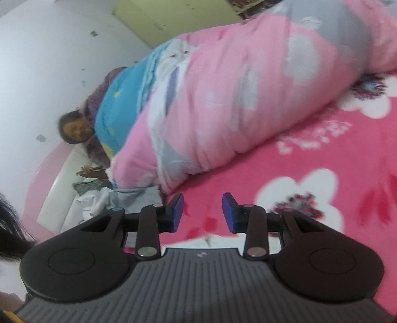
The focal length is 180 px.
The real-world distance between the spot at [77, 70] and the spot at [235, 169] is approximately 155.3 cm.
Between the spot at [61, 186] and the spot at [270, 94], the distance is 145.1 cm.
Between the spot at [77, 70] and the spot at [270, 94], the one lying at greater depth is the spot at [77, 70].
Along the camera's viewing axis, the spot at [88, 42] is 124.1 cm out.
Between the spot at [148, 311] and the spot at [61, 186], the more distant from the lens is the spot at [61, 186].
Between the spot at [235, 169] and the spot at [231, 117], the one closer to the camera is the spot at [231, 117].
